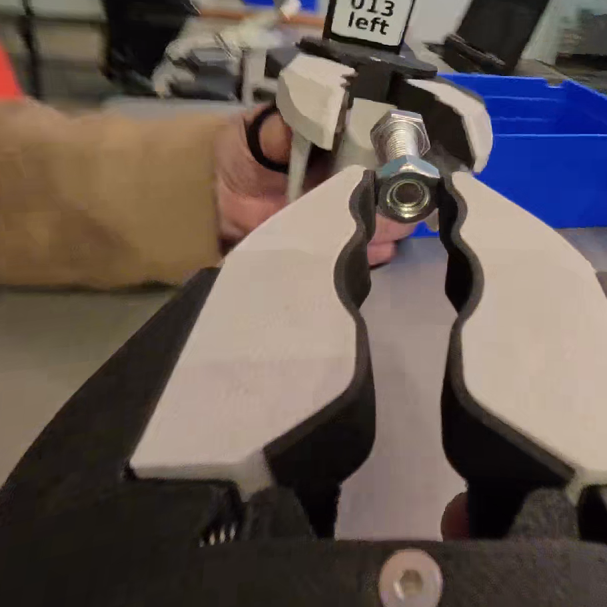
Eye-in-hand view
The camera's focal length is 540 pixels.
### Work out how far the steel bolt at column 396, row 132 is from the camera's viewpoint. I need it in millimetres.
148 mm.

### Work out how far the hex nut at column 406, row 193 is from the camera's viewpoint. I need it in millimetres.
134 mm.

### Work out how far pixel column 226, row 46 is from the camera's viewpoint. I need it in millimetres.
1272 mm.

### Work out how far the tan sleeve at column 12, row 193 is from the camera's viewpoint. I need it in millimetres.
346 mm.

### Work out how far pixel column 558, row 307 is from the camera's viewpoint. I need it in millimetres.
82 mm.

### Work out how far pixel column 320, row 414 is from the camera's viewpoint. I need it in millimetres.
74 mm.

